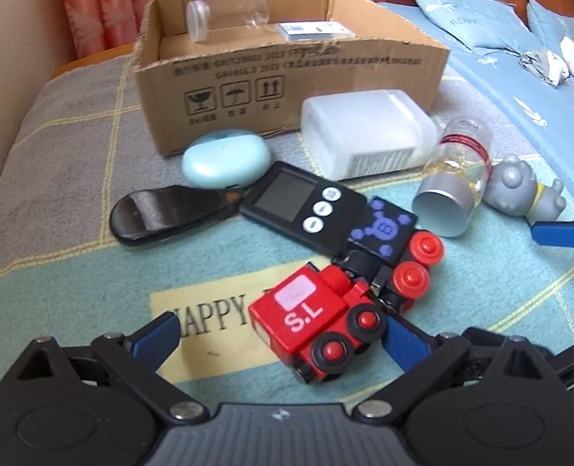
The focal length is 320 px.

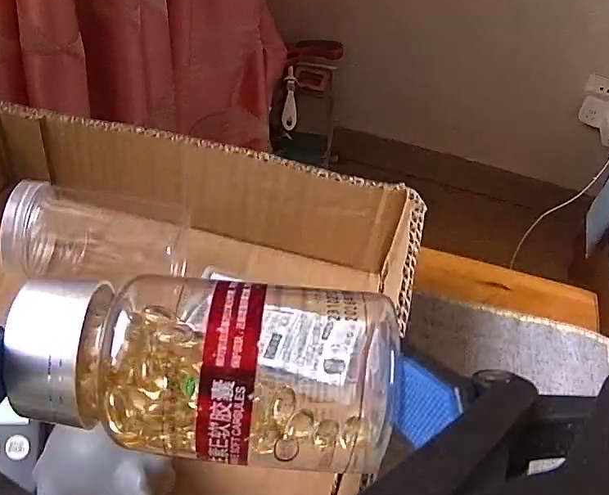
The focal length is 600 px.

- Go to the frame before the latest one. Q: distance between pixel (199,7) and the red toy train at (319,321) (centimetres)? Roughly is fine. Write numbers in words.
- Thirty-four centimetres
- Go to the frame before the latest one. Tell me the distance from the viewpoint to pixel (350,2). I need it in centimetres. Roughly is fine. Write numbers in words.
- Thirty-three centimetres
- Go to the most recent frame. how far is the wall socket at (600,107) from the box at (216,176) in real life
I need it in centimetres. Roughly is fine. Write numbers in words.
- One hundred three centimetres
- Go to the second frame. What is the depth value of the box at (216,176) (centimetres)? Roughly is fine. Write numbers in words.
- Thirty-two centimetres
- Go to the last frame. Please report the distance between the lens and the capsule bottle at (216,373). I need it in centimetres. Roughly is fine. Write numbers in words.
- Eleven centimetres
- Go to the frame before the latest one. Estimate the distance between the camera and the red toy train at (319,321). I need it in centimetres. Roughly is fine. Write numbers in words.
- Fourteen centimetres
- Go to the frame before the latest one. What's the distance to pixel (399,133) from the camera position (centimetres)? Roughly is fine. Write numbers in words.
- Twenty centimetres
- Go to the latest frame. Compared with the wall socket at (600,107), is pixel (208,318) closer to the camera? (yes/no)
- Yes
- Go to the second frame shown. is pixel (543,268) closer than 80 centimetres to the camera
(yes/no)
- No
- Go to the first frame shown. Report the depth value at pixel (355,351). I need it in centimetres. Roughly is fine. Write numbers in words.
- Fourteen centimetres
